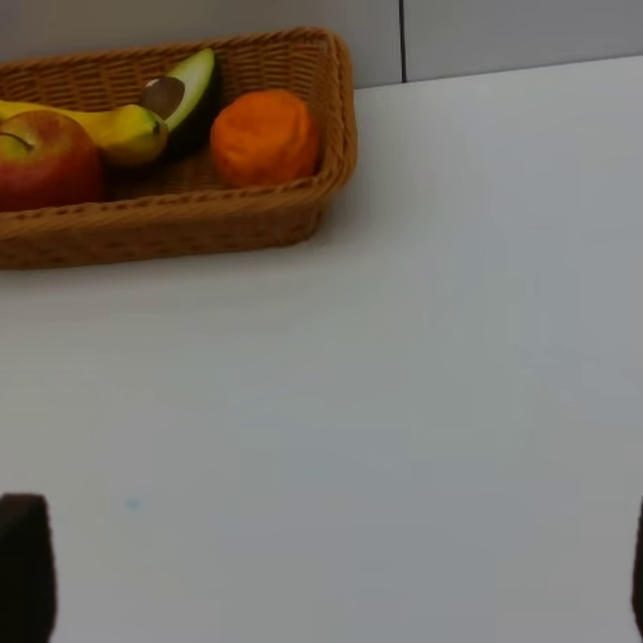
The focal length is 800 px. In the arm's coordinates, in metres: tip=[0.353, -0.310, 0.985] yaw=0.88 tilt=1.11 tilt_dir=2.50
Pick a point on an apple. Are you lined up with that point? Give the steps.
Apple: pixel (31, 161)
Spot straight below the gripper: below the image
Gap right in the image ≈ -0.201 m
Gap up in the image ≈ 0.349 m
Image right, in the arm's axes = (cos(yaw), sin(yaw)) = (cos(0.88), sin(0.88)) = (0.637, 0.771)
Image up, in the arm's axes = (-sin(yaw), cos(yaw)) = (-0.771, 0.637)
Move = gap right · image right + gap up · image up = -0.201 · (0.637, 0.771) + 0.349 · (-0.771, 0.637) = (-0.397, 0.067) m
New position = tip + move = (0.353, -0.310) + (-0.397, 0.067) = (-0.044, -0.243) m
Distance to move = √((-0.397)² + 0.067²) = 0.403 m
Lined up (within 0.02 m)? 0.403 ≥ 0.02, so no
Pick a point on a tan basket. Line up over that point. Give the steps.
Tan basket: pixel (138, 235)
Spot straight below the gripper: below the image
Gap right in the image ≈ -0.142 m
Gap up in the image ≈ 0.325 m
Image right, in the arm's axes = (cos(yaw), sin(yaw)) = (cos(0.88), sin(0.88)) = (0.637, 0.771)
Image up, in the arm's axes = (-sin(yaw), cos(yaw)) = (-0.771, 0.637)
Move = gap right · image right + gap up · image up = -0.142 · (0.637, 0.771) + 0.325 · (-0.771, 0.637) = (-0.341, 0.098) m
New position = tip + move = (0.353, -0.310) + (-0.341, 0.098) = (0.012, -0.212) m
Distance to move = √((-0.341)² + 0.098²) = 0.355 m
Lined up before moving (within 0.02 m)? 0.355 ≥ 0.02, so no
